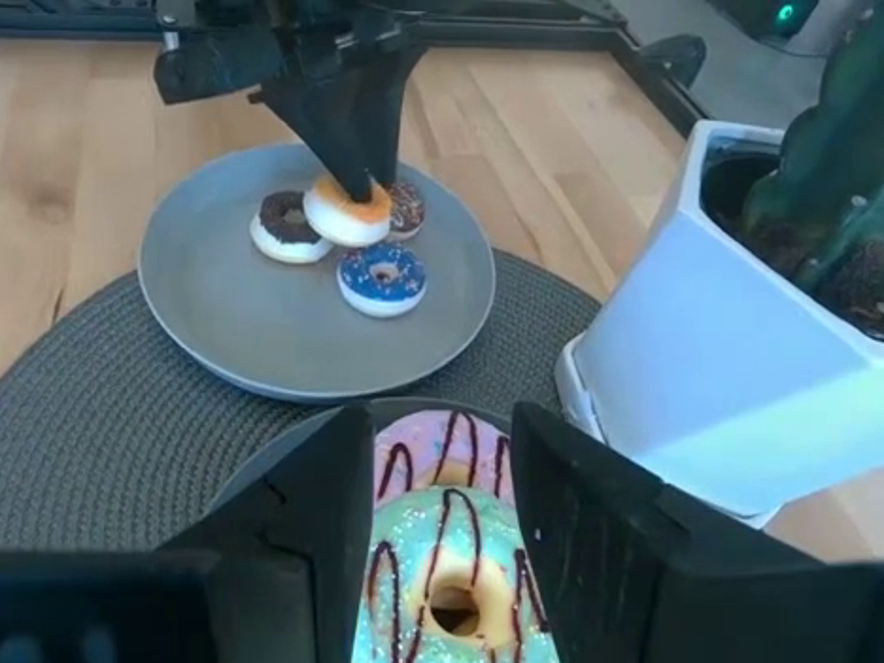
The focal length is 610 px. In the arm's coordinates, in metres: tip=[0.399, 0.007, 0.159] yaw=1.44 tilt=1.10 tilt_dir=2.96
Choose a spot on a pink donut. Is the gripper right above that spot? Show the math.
Pink donut: pixel (441, 446)
Spot straight below the gripper: (383, 630)
Offset right in the image ~ 0.026 m
Offset up in the image ~ 0.085 m
Image right, in the arm's axes = (cos(yaw), sin(yaw)) = (cos(1.44), sin(1.44)) = (0.130, 0.991)
Image up, in the arm's axes = (-sin(yaw), cos(yaw)) = (-0.991, 0.130)
Move = offset right * image right + offset up * image up = 0.026 * (0.130, 0.991) + 0.085 * (-0.991, 0.130) = (-0.081, 0.037) m
Goal = tip + move = (0.399, 0.007) + (-0.081, 0.037) = (0.318, 0.044) m
Length of the move = sqrt((-0.081)**2 + 0.037**2) = 0.089 m
Lined up (within 0.02 m)? 0.089 >= 0.02, so no
